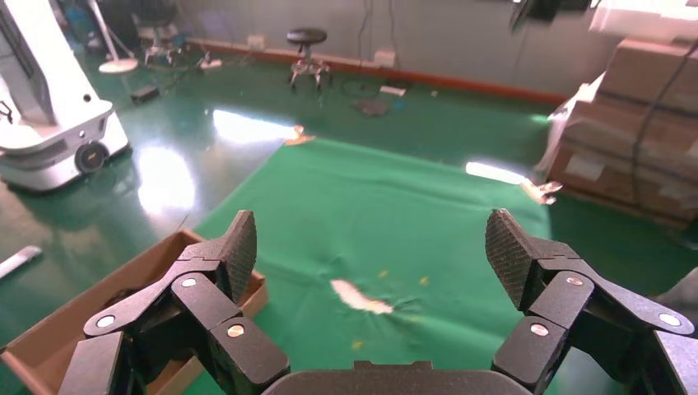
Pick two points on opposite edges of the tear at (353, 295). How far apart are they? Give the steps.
Actual size ≈ 8.9 cm
Edge pixels: (331, 283), (382, 313)
Size in the image = √((382 - 331)² + (313 - 283)²) = 59 px
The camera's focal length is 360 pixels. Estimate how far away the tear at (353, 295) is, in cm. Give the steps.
Distance = focal length × actual size / size in the image = 360 × 8.9 / 59 = 54.3 cm
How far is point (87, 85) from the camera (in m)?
2.029
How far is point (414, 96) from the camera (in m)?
2.926
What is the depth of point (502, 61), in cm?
280.2
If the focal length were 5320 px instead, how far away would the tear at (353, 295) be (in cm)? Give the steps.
Distance = focal length × actual size / size in the image = 5320 × 8.9 / 59 = 802.5 cm
